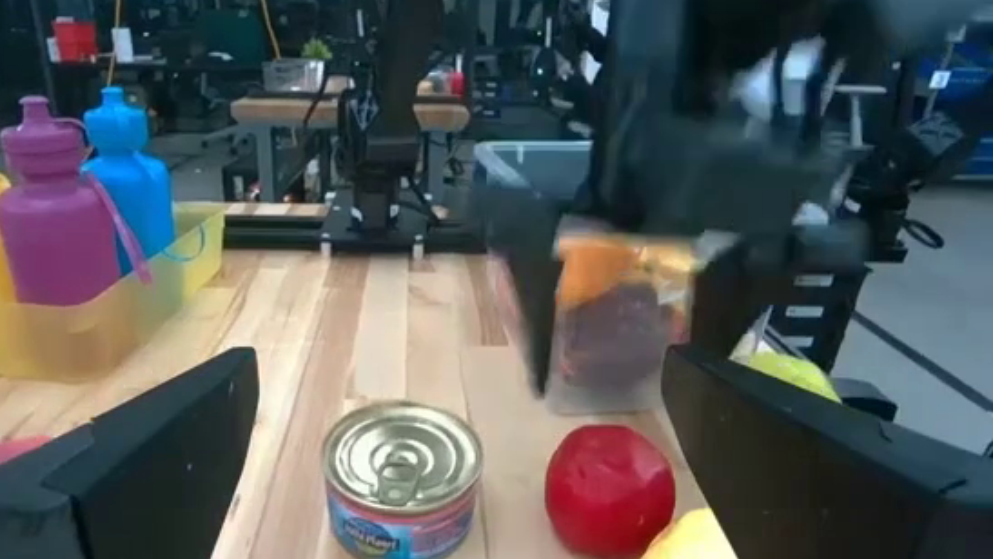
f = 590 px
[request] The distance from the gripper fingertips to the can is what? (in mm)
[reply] 219 mm
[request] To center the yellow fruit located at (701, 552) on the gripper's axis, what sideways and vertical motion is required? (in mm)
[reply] right 102 mm, down 132 mm
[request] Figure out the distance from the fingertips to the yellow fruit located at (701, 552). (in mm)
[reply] 185 mm
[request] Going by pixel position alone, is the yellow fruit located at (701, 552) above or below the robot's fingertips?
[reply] below
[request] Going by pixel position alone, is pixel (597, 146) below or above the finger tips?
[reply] above
